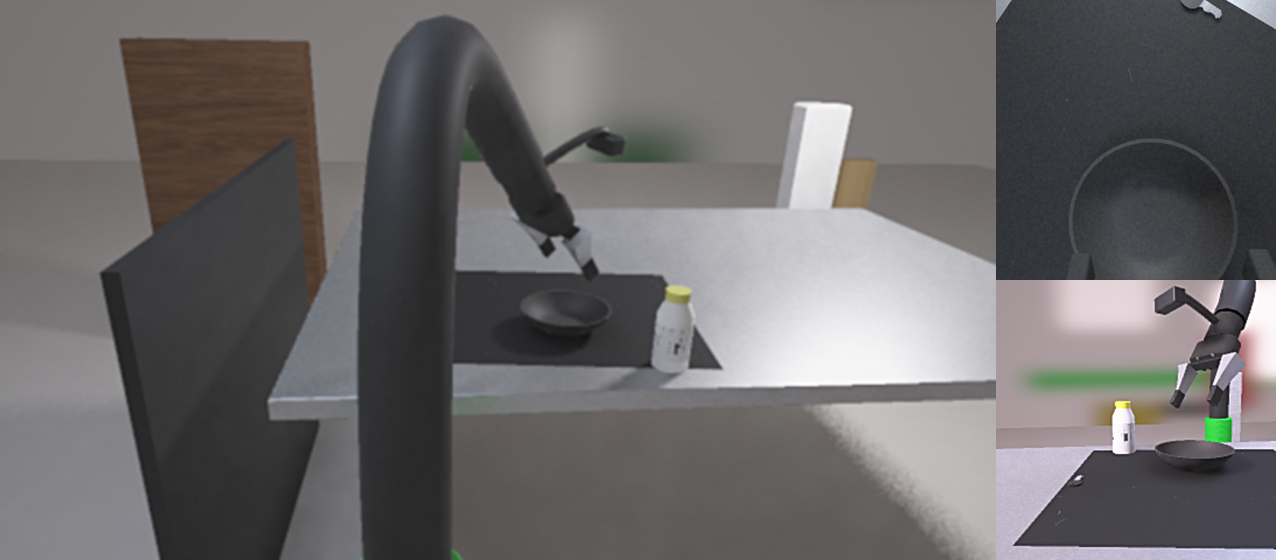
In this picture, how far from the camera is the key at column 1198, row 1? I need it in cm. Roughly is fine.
26
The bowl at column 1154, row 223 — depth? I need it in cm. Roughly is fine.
24
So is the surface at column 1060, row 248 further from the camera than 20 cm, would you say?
Yes.
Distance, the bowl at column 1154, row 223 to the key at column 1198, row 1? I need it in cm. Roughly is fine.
20
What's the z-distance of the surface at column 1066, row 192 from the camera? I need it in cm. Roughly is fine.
26
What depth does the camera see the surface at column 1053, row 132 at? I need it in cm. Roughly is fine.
27
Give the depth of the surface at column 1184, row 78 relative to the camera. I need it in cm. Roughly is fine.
26
